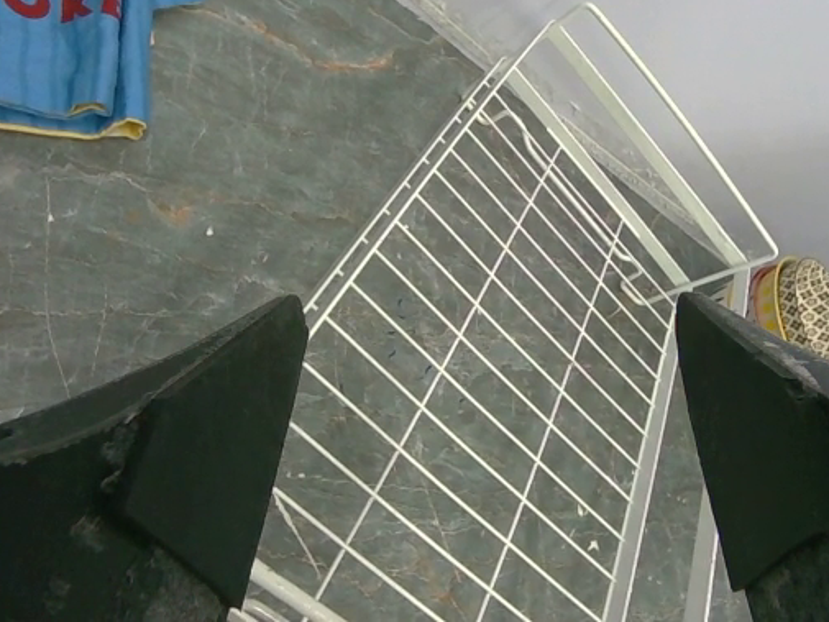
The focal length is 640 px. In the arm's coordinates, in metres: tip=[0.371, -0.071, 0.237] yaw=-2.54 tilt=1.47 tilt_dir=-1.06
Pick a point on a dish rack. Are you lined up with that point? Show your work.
Dish rack: pixel (471, 453)
Where the gripper would land if lowered vertically: (166, 464)
Offset right in the picture ≈ 0.179 m
Offset up in the picture ≈ 0.030 m
Picture right, in the arm's axes = (cos(yaw), sin(yaw)) = (cos(-2.54), sin(-2.54)) = (-0.824, -0.566)
Picture up, in the arm's axes = (-sin(yaw), cos(yaw)) = (0.566, -0.824)
Move = offset right × picture right + offset up × picture up = 0.179 × (-0.824, -0.566) + 0.030 × (0.566, -0.824) = (-0.131, -0.126) m
Goal = tip + move = (0.371, -0.071) + (-0.131, -0.126) = (0.240, -0.197) m
Length of the move = √((-0.131)² + (-0.126)²) = 0.182 m
Lined up (within 0.02 m)? 0.182 ≥ 0.02, so no
